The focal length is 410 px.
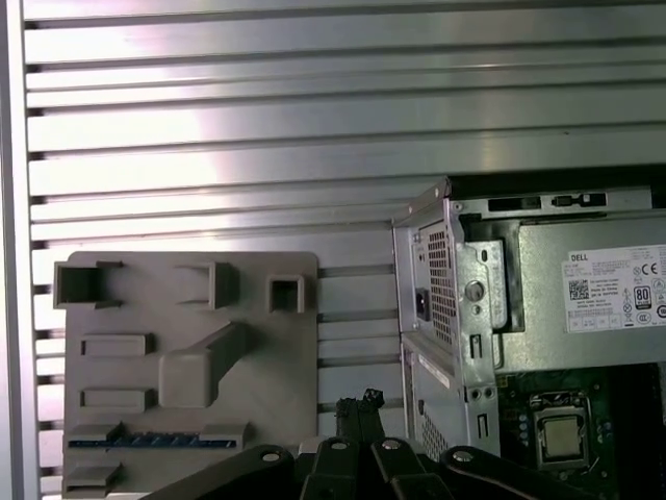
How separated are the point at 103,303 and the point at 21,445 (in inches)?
6.21

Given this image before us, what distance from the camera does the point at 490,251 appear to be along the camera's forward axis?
20.0 centimetres

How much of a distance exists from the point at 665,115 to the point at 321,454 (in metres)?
0.452

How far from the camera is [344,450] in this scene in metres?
0.108

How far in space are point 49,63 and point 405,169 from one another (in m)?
0.337

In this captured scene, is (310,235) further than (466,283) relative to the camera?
Yes

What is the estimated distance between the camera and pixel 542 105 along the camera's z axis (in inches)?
14.81

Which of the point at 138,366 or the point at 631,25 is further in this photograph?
the point at 631,25

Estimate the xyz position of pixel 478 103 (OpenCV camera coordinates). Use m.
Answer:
(0.134, -0.139, 0.375)

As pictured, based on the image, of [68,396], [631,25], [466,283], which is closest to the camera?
[466,283]

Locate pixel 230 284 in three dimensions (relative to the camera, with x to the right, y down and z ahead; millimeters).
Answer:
(-88, 25, 359)

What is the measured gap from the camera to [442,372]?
23.1 cm

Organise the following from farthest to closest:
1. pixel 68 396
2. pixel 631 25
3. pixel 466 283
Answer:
pixel 631 25, pixel 68 396, pixel 466 283

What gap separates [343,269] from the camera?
370mm

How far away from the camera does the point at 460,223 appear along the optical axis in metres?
0.203

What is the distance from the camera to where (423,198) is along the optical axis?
25.0 cm

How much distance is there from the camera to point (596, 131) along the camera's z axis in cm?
37.6

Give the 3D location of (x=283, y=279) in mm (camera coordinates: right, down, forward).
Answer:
(-38, 19, 324)

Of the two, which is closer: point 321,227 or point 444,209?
point 444,209

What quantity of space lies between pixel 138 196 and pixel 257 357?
179mm

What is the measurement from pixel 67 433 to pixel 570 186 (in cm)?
40.0

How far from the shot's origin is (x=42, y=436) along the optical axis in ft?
1.174

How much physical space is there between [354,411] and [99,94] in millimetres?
369
